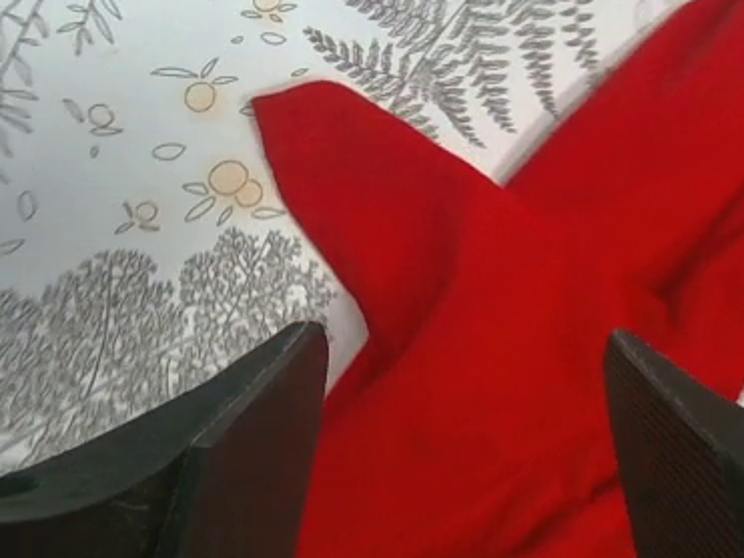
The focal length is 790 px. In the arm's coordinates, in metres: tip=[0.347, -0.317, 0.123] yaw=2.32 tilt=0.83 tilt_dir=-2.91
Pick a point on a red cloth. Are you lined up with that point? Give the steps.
Red cloth: pixel (714, 193)
Where the gripper would land if lowered vertically: (299, 251)
Offset right in the picture ≈ 0.149 m
Offset up in the picture ≈ 0.012 m
Picture right, in the arm's axes = (cos(yaw), sin(yaw)) = (cos(2.32), sin(2.32)) = (-0.681, 0.732)
Picture up, in the arm's axes = (-sin(yaw), cos(yaw)) = (-0.732, -0.681)
Move = offset right × picture right + offset up × picture up = 0.149 × (-0.681, 0.732) + 0.012 × (-0.732, -0.681) = (-0.110, 0.101) m
Target = tip + move = (0.347, -0.317) + (-0.110, 0.101) = (0.237, -0.216) m
Distance to move = √((-0.110)² + 0.101²) = 0.149 m
Lined up (within 0.02 m)? 0.149 ≥ 0.02, so no
